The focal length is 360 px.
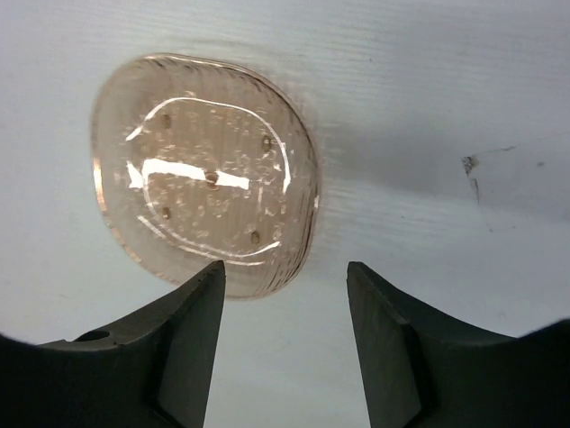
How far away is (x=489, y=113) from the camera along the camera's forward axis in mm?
177

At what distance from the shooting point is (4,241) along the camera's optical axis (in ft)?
1.061

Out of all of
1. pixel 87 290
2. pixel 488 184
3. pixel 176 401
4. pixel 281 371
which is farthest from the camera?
pixel 87 290

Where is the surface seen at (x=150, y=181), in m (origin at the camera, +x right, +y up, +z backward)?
(-0.092, 0.022, -0.244)

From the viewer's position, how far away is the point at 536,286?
20.0 centimetres

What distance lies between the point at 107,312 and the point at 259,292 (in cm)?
15.6

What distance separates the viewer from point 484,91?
0.174m

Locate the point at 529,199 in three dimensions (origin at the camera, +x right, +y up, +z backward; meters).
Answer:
(0.131, 0.008, -0.185)

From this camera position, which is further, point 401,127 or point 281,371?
point 281,371

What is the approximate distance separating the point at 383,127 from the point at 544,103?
7.6 cm

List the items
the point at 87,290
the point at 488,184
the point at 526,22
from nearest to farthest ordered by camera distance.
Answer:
the point at 526,22 → the point at 488,184 → the point at 87,290

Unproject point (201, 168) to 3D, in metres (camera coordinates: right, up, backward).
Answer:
(-0.053, 0.029, -0.226)

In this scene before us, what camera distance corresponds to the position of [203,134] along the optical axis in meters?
0.217

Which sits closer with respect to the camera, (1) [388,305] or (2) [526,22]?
(1) [388,305]

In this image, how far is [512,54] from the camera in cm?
16.6

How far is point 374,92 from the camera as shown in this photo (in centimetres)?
18.9

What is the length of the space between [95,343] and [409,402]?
0.065 meters

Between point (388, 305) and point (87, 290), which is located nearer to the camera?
point (388, 305)

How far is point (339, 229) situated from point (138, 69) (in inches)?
6.33

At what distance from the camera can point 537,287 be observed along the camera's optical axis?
0.659ft

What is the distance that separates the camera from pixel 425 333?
0.071 metres

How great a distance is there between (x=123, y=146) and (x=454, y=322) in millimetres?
232

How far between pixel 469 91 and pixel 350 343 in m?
0.179
